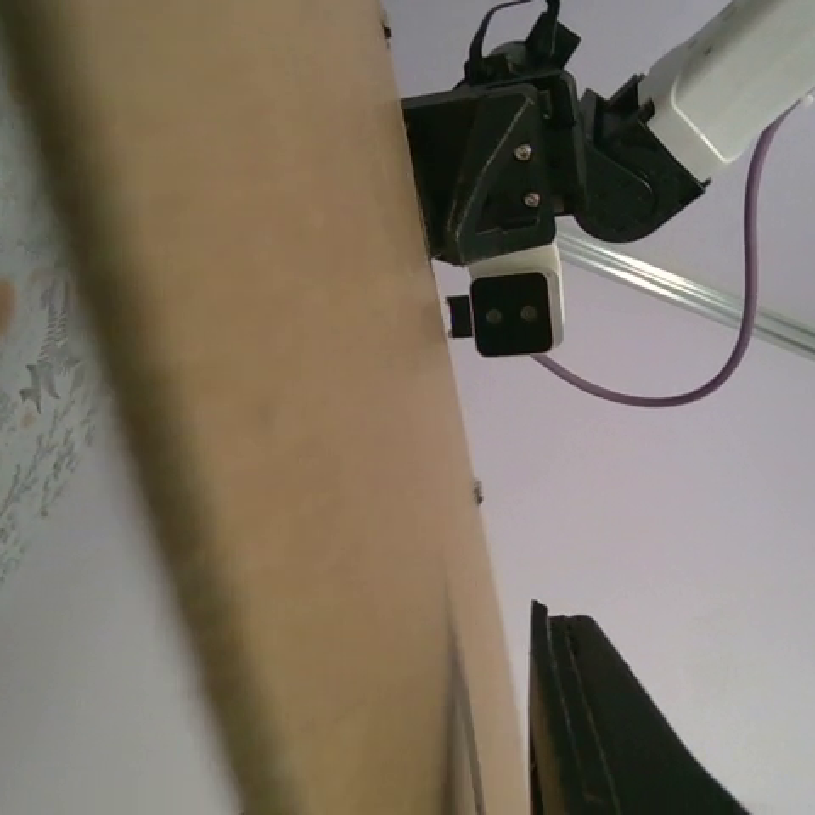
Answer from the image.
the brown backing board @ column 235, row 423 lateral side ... Left
